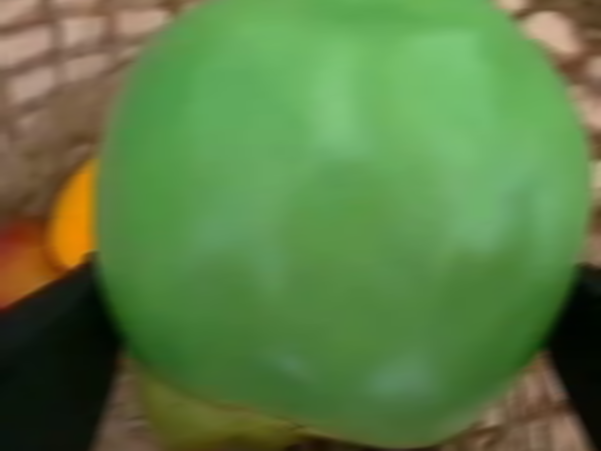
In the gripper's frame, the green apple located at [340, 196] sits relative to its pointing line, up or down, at 1 inch up.
